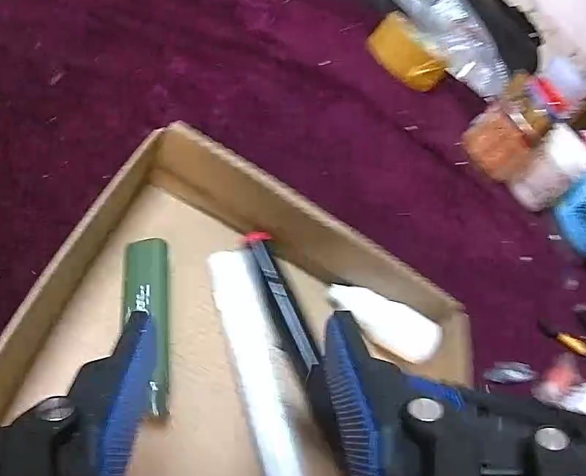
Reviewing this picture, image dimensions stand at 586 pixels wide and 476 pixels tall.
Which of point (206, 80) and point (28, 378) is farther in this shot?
point (206, 80)

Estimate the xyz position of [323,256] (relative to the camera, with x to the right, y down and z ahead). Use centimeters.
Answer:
(1.7, 1.0, 24.4)

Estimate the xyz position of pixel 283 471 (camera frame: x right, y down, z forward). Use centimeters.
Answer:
(-0.1, 9.3, 16.1)

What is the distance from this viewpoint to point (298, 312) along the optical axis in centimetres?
21.1

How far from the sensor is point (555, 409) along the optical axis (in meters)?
0.155

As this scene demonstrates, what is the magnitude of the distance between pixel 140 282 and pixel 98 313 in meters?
0.022

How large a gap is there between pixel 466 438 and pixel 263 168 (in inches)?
8.87

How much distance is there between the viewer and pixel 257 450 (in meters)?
0.173

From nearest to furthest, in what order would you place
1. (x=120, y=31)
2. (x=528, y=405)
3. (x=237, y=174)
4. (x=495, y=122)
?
(x=528, y=405), (x=237, y=174), (x=120, y=31), (x=495, y=122)

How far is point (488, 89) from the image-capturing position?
1.258 metres

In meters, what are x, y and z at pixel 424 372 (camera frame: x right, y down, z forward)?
(0.080, 0.080, 0.251)

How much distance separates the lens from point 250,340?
19.0cm

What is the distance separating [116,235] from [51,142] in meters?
0.060

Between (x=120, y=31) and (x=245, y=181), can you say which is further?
(x=120, y=31)

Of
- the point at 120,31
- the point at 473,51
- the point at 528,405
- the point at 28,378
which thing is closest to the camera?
the point at 28,378

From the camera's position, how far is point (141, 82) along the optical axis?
256 mm

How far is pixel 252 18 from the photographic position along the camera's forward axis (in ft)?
1.283

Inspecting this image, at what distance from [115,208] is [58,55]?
0.125 meters

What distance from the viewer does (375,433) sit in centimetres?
7.9

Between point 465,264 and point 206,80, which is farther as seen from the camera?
point 465,264

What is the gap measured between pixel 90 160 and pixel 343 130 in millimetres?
221

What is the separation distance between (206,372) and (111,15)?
0.252 meters

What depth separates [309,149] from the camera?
31.9 cm
